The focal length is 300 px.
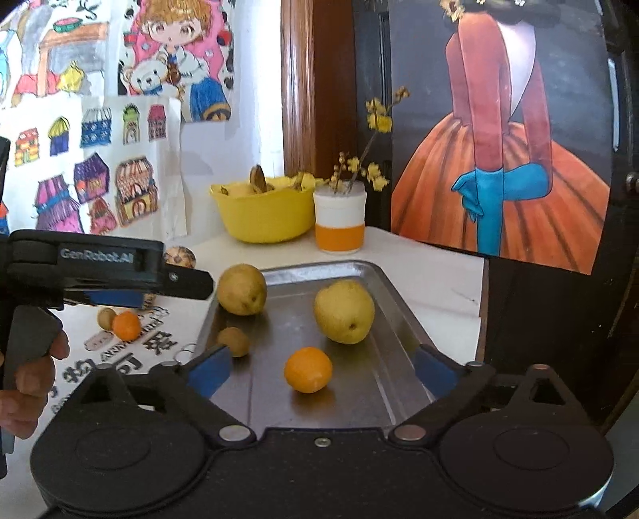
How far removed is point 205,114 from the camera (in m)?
0.47

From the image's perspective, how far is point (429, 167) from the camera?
0.68 meters

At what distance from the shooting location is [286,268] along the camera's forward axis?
0.39 metres

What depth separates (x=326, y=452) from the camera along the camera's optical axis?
0.05 meters

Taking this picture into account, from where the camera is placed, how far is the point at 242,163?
0.59m

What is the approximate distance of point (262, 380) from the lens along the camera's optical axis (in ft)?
0.76

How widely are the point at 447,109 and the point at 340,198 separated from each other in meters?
0.43

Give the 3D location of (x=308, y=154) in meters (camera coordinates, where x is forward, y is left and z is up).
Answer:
(0.581, 0.028, 0.248)

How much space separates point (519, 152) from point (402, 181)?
31.9 cm

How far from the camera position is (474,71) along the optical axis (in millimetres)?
518

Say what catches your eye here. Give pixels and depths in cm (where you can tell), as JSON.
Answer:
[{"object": "tray", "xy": [383, 279], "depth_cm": 34.5}, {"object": "kiwi", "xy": [233, 341]}, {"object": "orange", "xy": [307, 369], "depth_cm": 20.3}]

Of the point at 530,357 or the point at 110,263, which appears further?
the point at 530,357

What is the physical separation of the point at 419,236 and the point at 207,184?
54.0 centimetres

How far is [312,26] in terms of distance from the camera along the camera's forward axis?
0.46m

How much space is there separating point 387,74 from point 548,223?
1.803ft

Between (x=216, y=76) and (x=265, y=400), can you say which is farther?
(x=216, y=76)

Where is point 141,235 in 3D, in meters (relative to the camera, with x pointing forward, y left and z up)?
(0.418, 0.294, 0.064)

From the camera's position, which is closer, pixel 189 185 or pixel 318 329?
pixel 318 329
